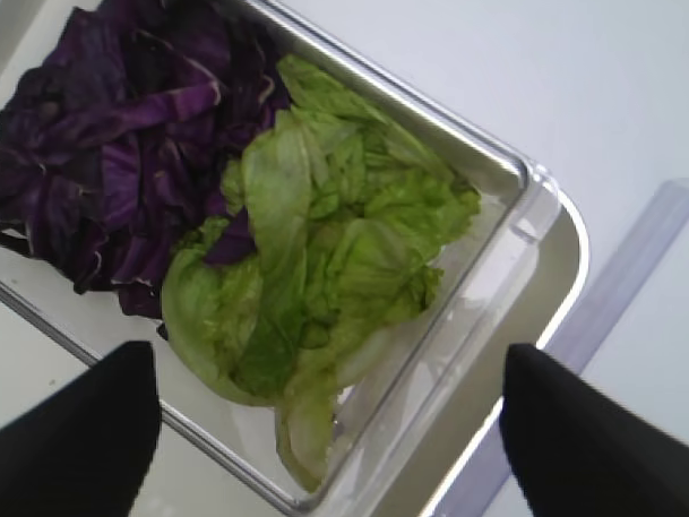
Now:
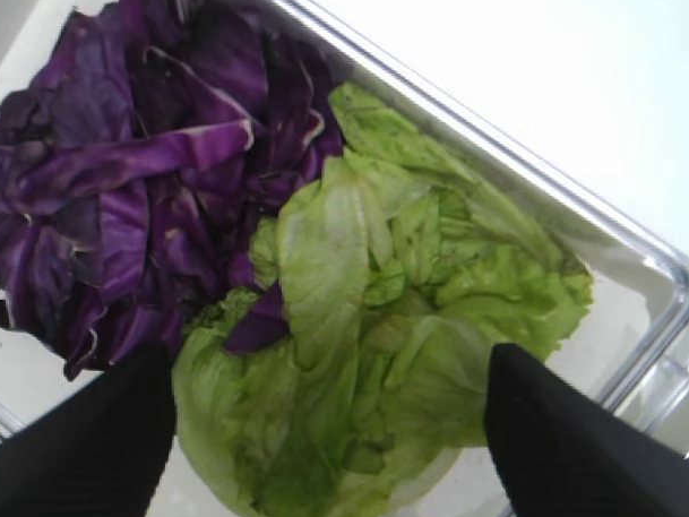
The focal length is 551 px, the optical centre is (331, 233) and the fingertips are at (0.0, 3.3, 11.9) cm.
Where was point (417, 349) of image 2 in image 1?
[350, 244]
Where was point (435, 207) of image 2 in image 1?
[360, 144]
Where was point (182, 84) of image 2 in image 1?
[164, 56]
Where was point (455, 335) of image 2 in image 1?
[376, 232]
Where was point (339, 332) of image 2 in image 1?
[292, 238]
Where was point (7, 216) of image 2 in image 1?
[25, 168]
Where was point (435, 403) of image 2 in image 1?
[365, 286]
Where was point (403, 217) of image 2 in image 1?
[337, 153]
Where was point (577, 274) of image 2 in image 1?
[466, 189]
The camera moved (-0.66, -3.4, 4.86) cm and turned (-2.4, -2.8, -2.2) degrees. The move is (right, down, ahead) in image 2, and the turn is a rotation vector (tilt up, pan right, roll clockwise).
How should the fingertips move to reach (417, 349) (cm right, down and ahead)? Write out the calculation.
Match in image 1: (350, 244)
Lens distortion: small
With the camera's turn undone = (350, 244) rotated by (2.4, 2.8, 2.2) degrees = (377, 222)
Parallax in y = 222 - 349 = -127 px
Pixels from centre = 222 - 233 = -11 px
Depth = (focal length × move down - pixels from centre × move ahead) / parallax = (551 × (-3.4) - (-11) × 4.86) / (-127) = (-1873.4 - (-53.46)) / (-127) = -1819.94 / (-127) = 14.3 cm
Right of the camera = (x - centre x) × depth / focal length = (417 - 331) × 14.3 / 551 = 2.2 cm
Down from the camera = (y - centre y) × depth / focal length = (349 - 233) × 14.3 / 551 = 3.0 cm
Offset = (right, down, depth) - fingertips = (2.2, 3.0, 14.3) - (0.0, 3.3, 11.9) = (2.2, -0.3, 2.4) cm
Between the fingers? no
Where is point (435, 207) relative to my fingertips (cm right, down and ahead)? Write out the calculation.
Match in image 1: (360, 144)
Lens distortion: small
With the camera's turn undone = (360, 144) rotated by (2.4, 2.8, 2.2) degrees = (391, 121)
Parallax in y = 121 - 207 = -86 px
Pixels from centre = 121 - 233 = -112 px
Depth = (focal length × move down - pixels from centre × move ahead) / parallax = (551 × (-3.4) - (-112) × 4.86) / (-86) = (-1873.4 - (-544.32)) / (-86) = -1329.08 / (-86) = 15.5 cm
Right of the camera = (x - centre x) × depth / focal length = (435 - 331) × 15.5 / 551 = 2.9 cm
Down from the camera = (y - centre y) × depth / focal length = (207 - 233) × 15.5 / 551 = -0.7 cm
Offset = (right, down, depth) - fingertips = (2.9, -0.7, 15.5) - (0.0, 3.3, 11.9) = (2.9, -4.0, 3.6) cm
Between the fingers? no
